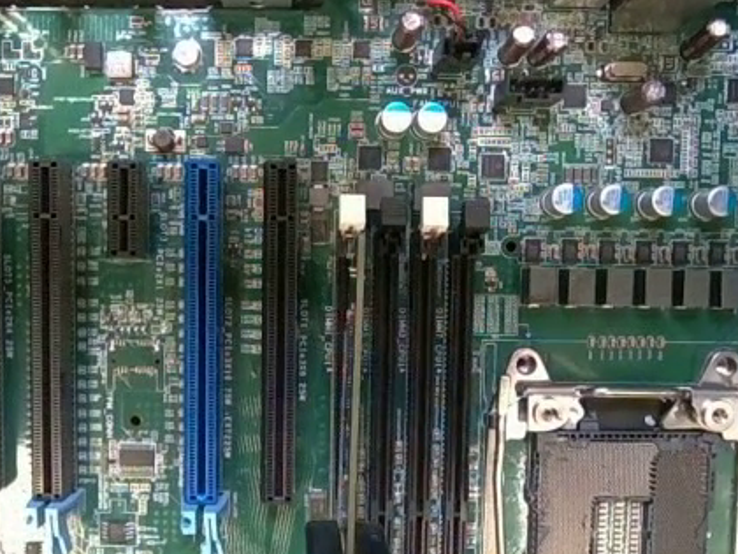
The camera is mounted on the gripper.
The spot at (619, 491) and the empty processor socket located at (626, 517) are 0.8 centimeters apart.
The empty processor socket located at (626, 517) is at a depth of 19.6 centimeters.
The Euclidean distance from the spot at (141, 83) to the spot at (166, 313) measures 6.3 centimeters.
